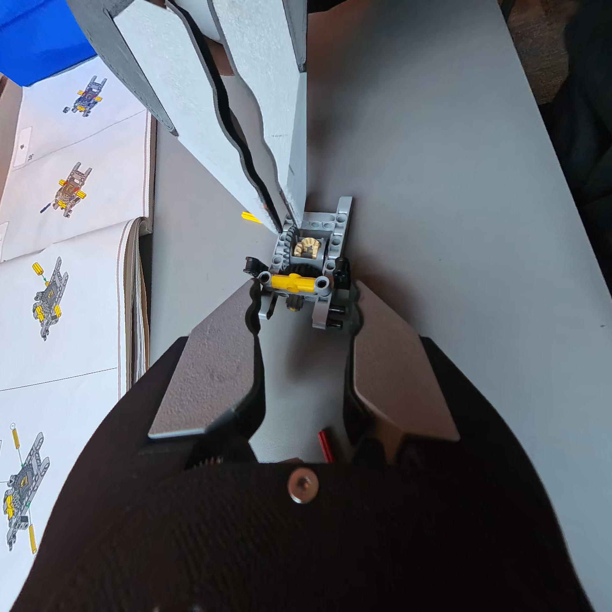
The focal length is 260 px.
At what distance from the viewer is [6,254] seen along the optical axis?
0.25 m

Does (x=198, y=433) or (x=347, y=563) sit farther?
(x=198, y=433)

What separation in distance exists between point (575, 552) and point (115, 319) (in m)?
0.26

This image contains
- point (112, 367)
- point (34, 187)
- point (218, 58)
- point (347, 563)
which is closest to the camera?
point (347, 563)

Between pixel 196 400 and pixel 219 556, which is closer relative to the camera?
pixel 219 556

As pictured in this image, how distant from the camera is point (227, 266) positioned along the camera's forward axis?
0.596 ft

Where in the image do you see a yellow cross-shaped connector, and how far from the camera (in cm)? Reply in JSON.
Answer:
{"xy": [293, 282], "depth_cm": 13.3}

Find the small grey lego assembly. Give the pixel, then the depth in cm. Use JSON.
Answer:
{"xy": [309, 261], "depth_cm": 14.5}

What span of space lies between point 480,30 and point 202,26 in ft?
0.62

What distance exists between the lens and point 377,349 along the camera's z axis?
3.41 inches

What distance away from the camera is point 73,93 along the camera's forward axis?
29.8cm

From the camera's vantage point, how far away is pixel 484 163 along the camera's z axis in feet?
0.50

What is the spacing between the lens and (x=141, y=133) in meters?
0.24

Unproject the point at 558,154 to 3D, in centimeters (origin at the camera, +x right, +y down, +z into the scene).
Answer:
(14.6, -8.8, 14.9)

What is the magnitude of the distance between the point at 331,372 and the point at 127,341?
5.35 inches

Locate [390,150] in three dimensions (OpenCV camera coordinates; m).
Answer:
(0.056, -0.103, 0.171)

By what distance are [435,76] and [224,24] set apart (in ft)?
0.51

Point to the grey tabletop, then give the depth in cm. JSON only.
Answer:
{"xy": [430, 198], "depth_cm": 15.5}

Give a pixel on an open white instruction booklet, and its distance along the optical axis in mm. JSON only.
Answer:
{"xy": [66, 231], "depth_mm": 231}

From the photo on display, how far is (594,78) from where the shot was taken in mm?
126

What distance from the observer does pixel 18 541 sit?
0.16 meters
